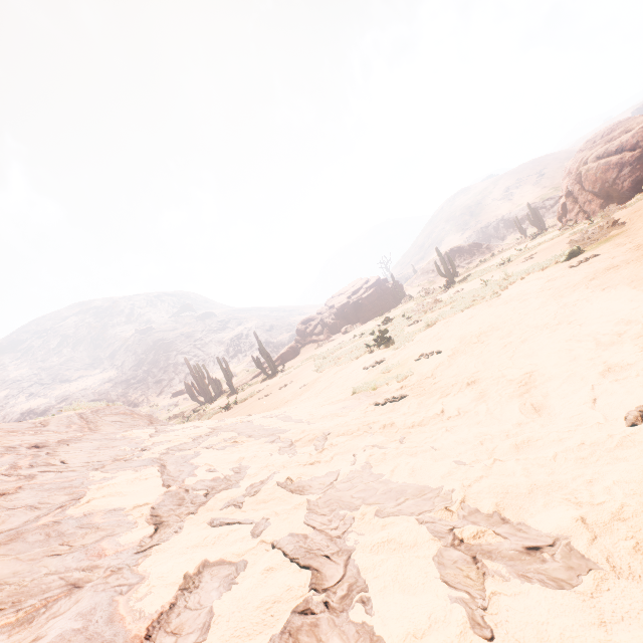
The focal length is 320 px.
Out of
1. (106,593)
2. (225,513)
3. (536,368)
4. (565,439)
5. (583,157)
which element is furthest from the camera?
(583,157)

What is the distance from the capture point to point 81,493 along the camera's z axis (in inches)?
76.9

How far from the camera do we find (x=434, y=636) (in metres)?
0.82

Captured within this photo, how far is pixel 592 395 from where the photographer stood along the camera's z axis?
2564 mm

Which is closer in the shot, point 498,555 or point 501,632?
point 501,632

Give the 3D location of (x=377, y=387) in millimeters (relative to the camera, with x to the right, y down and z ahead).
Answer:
(1047, 1236, 6039)

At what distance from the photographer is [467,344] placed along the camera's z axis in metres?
6.14

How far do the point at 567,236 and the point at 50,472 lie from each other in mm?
20590

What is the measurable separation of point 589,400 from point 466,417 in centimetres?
94

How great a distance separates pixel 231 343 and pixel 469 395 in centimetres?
6796

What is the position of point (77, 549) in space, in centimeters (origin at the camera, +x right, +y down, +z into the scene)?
(-100, 94, 132)

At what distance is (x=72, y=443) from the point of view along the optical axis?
3.74 metres

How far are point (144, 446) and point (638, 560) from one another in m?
3.81

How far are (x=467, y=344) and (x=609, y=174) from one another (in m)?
19.5

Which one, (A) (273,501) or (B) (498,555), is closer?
(B) (498,555)

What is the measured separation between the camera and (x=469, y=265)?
131 feet

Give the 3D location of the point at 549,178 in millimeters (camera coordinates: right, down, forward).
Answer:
(46362, -29168, 65500)

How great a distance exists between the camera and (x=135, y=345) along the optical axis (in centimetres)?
7625

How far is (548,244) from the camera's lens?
1714 cm

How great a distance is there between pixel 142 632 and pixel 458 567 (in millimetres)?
968

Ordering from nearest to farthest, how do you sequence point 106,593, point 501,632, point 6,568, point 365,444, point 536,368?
point 501,632 → point 106,593 → point 6,568 → point 365,444 → point 536,368

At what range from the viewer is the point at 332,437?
3.20 meters

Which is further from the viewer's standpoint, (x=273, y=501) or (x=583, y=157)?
(x=583, y=157)
